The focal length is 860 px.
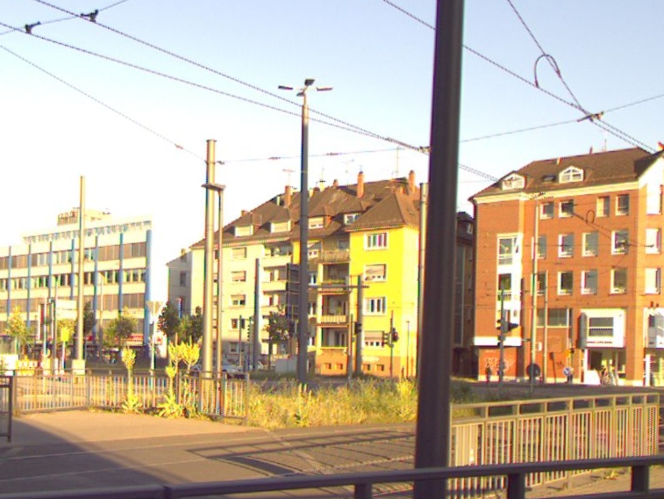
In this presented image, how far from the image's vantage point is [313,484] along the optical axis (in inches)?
350

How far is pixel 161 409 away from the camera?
55.8 feet

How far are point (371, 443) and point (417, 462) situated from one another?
33.9 ft

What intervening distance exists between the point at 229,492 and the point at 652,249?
78.8 metres

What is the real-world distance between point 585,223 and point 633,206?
157 inches

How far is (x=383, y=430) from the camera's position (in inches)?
619

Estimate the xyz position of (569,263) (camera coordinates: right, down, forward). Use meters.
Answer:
(20.52, 1.56, 84.09)

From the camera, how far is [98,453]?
10.4 meters

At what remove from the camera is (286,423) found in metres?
16.2

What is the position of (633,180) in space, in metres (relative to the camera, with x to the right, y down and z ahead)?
(24.96, -5.22, 82.34)

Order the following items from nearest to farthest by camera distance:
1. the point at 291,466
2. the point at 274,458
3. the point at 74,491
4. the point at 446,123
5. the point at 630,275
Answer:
1. the point at 446,123
2. the point at 74,491
3. the point at 291,466
4. the point at 274,458
5. the point at 630,275

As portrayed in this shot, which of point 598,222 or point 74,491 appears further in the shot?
point 598,222

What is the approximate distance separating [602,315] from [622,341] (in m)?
2.62

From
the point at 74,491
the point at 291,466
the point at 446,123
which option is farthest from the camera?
the point at 291,466

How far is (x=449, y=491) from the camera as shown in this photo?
8.75 metres

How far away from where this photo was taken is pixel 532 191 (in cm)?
8640

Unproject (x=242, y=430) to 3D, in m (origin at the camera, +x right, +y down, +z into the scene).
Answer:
(-1.51, 2.93, 14.47)

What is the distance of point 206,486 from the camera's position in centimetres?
839

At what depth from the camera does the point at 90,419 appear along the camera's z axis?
14.5m

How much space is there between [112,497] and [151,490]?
52 cm

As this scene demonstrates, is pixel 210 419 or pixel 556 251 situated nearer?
pixel 210 419

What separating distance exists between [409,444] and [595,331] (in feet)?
268

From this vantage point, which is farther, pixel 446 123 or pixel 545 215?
pixel 545 215
